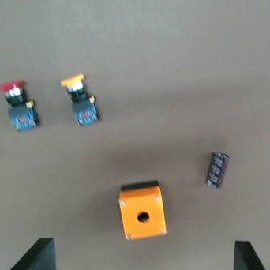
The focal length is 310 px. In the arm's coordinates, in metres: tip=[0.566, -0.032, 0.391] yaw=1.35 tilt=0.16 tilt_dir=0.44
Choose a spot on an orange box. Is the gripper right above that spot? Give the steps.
Orange box: at (143, 212)
Where the gripper would land: (137, 118)
Error right in the image ≈ 0.003 m
Error up in the image ≈ -0.161 m
Image right, in the arm's axes = (cos(yaw), sin(yaw)) = (cos(1.35), sin(1.35)) = (0.219, 0.976)
Image up, in the arm's axes = (-sin(yaw), cos(yaw)) = (-0.976, 0.219)
Move = error right × image right + error up × image up = 0.003 × (0.219, 0.976) + (-0.161) × (-0.976, 0.219) = (0.158, -0.032) m
New position = tip + move = (0.566, -0.032) + (0.158, -0.032) = (0.724, -0.064) m
Length of the move = √(0.158² + (-0.032)²) = 0.161 m
Lined up (within 0.02 m)? 0.161 ≥ 0.02, so no
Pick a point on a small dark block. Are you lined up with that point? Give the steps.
Small dark block: at (218, 169)
Where the gripper would land: (137, 118)
Error right in the image ≈ 0.142 m
Error up in the image ≈ -0.094 m
Image right, in the arm's axes = (cos(yaw), sin(yaw)) = (cos(1.35), sin(1.35)) = (0.219, 0.976)
Image up, in the arm's axes = (-sin(yaw), cos(yaw)) = (-0.976, 0.219)
Move = error right × image right + error up × image up = 0.142 × (0.219, 0.976) + (-0.094) × (-0.976, 0.219) = (0.123, 0.118) m
New position = tip + move = (0.566, -0.032) + (0.123, 0.118) = (0.689, 0.086) m
Length of the move = √(0.123² + 0.118²) = 0.170 m
Lined up (within 0.02 m)? 0.170 ≥ 0.02, so no
